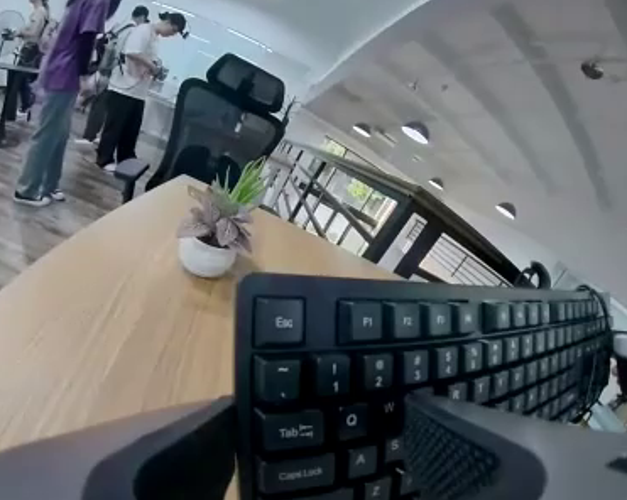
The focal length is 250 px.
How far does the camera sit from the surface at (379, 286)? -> 10.9 centimetres.
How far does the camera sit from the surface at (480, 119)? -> 430.8 centimetres.
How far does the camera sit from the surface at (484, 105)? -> 388.9 centimetres.
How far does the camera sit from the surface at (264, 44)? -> 412.6 centimetres.
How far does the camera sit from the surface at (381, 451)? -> 9.3 centimetres.
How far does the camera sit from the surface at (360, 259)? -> 68.5 centimetres.
